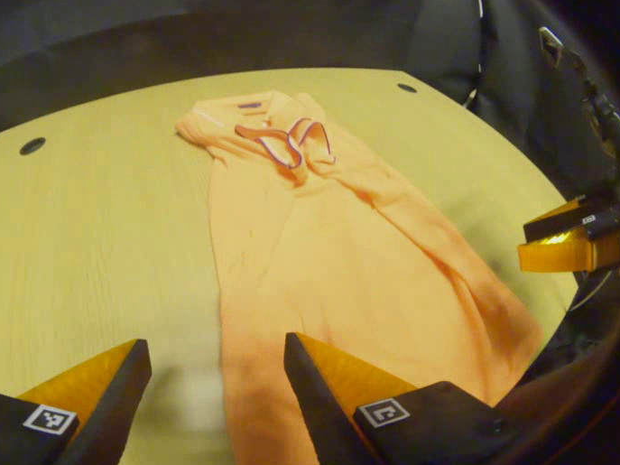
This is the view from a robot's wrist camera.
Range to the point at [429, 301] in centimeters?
Approximately 26.7 cm.
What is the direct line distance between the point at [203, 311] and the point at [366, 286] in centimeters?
Around 14.9 cm, point to point.
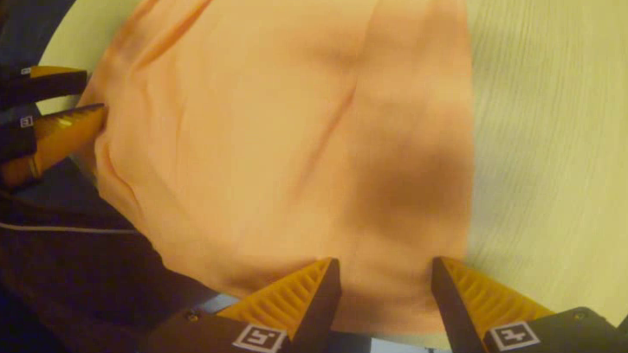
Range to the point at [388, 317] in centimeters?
Approximately 13.4 cm.
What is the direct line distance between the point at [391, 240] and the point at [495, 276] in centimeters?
Around 6.3 cm, point to point.
